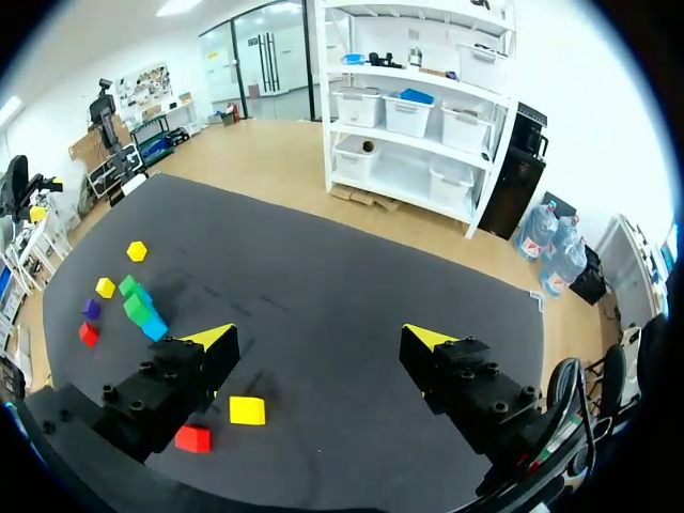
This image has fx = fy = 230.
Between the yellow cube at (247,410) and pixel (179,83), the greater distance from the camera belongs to pixel (179,83).
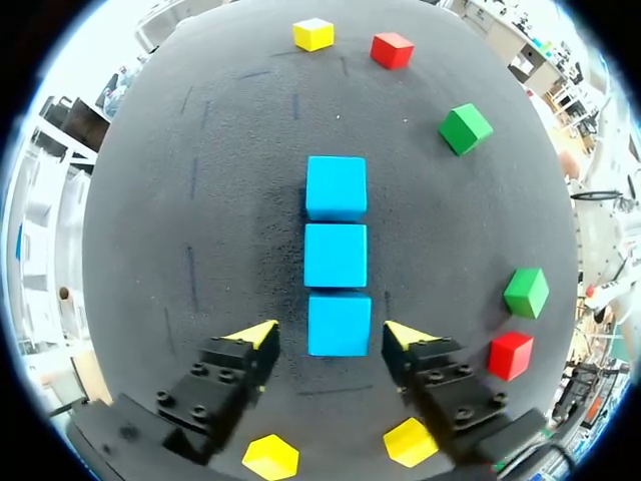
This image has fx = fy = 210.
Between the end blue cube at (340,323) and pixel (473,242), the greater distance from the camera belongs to pixel (473,242).
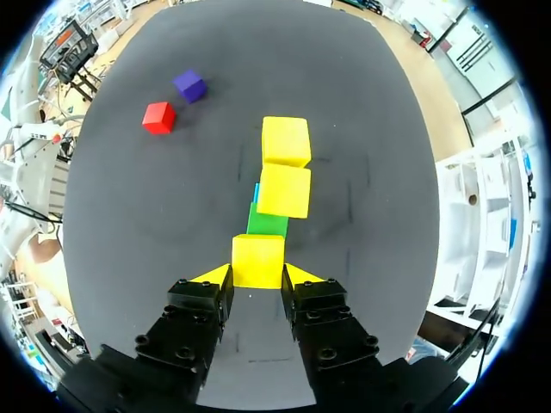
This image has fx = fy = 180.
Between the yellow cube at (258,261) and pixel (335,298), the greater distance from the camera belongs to the yellow cube at (258,261).
